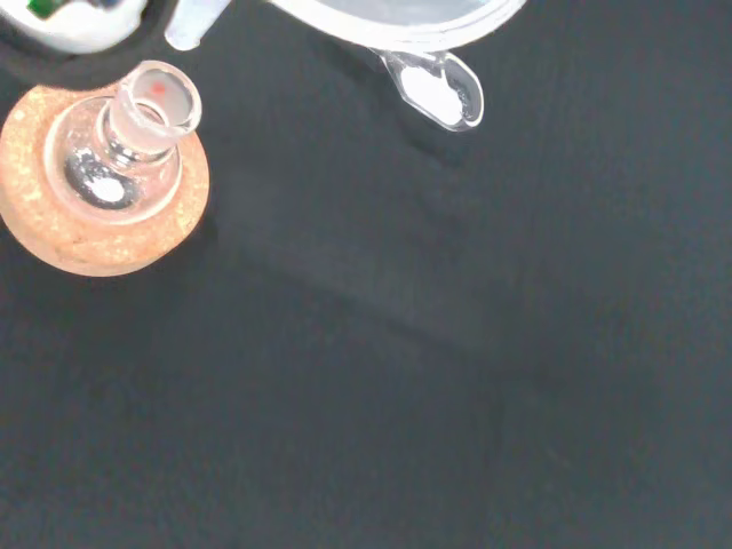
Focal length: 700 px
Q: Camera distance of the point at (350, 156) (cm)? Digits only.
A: 37.4
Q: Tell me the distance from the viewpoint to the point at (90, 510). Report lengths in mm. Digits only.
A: 276
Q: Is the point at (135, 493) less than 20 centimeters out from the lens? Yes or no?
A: no
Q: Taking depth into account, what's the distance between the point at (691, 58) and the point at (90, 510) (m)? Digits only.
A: 0.551
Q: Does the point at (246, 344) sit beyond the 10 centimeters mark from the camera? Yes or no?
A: yes
